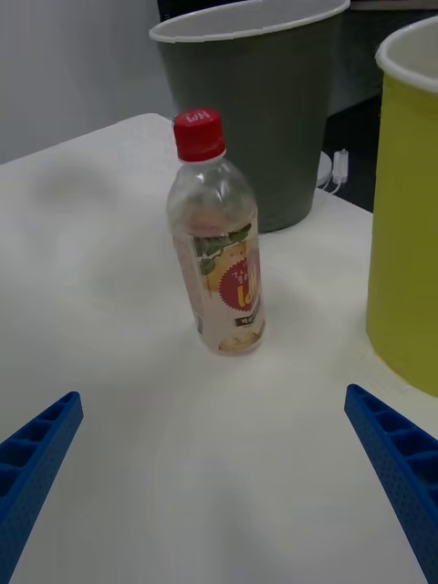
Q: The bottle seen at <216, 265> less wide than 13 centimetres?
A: Yes.
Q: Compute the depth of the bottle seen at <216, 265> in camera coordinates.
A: 0.268 metres.
